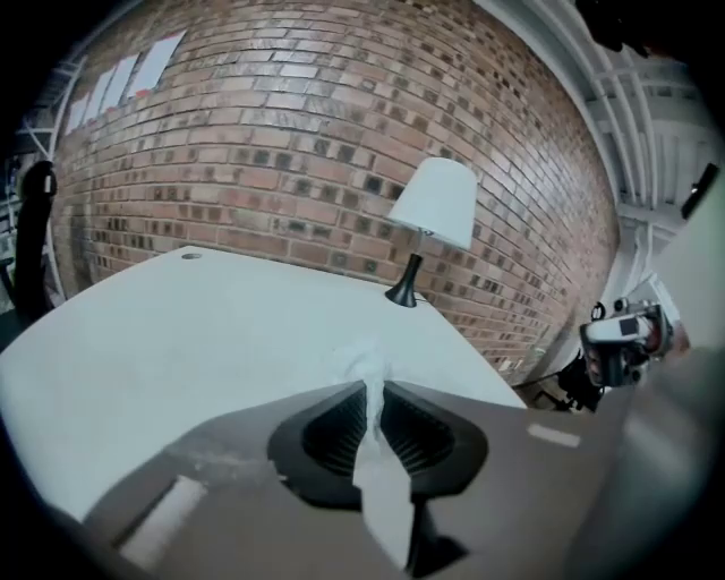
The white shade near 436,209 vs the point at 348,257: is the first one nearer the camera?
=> Yes.
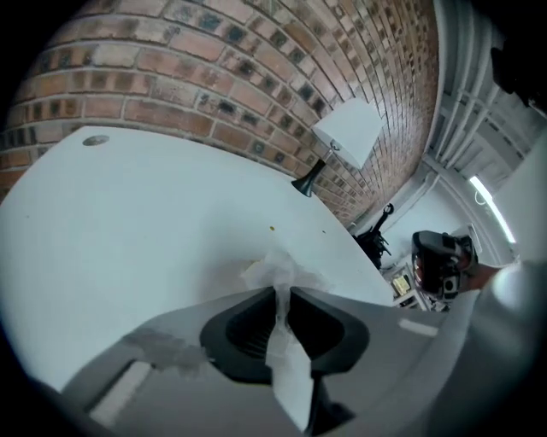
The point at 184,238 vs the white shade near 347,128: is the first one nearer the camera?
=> Yes.
